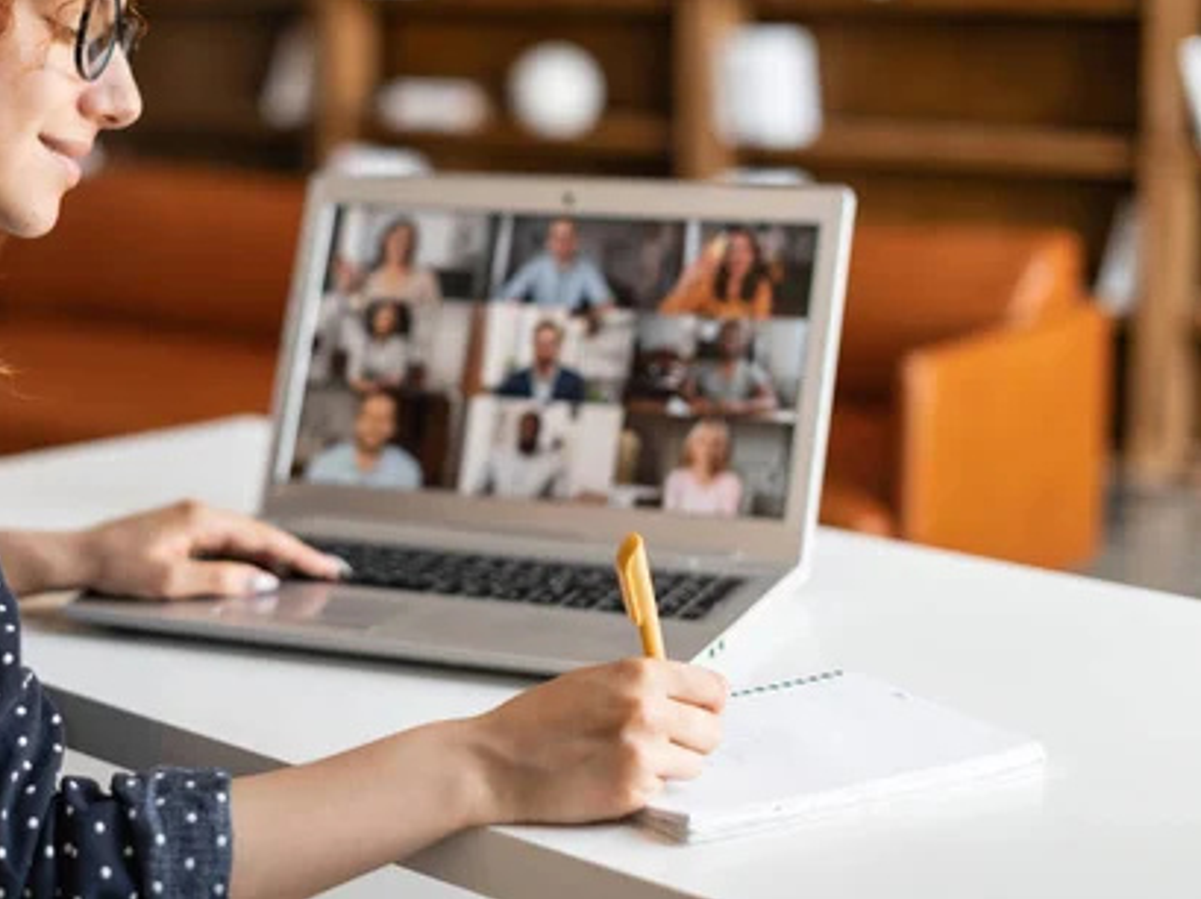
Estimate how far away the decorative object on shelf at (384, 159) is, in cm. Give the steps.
Edges: (323, 164), (431, 164)
Physical span: about 28.6 cm
Span in pixels = 431 - 323 = 108 px
Focal length: about 2280 px
Depth = focal length * physical span / span in pixels = 2280 * 28.6 / 108 = 603.8 cm
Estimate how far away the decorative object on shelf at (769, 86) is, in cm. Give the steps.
Edges: (771, 23), (771, 149)
Physical span: about 30.8 cm
Span in pixels = 149 - 23 = 126 px
Depth = focal length * physical span / span in pixels = 2280 * 30.8 / 126 = 557.3 cm
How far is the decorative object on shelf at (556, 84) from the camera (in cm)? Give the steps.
Edges: (506, 90), (606, 90)
Physical span: about 25.8 cm
Span in pixels = 606 - 506 = 100 px
Depth = focal length * physical span / span in pixels = 2280 * 25.8 / 100 = 588.2 cm
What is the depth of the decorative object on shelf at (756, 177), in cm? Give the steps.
Edges: (713, 177), (811, 178)
Physical span: about 24.5 cm
Span in pixels = sqrt((811 - 713)^2 + (178 - 177)^2) = 98 px
Depth = focal length * physical span / span in pixels = 2280 * 24.5 / 98 = 570.0 cm
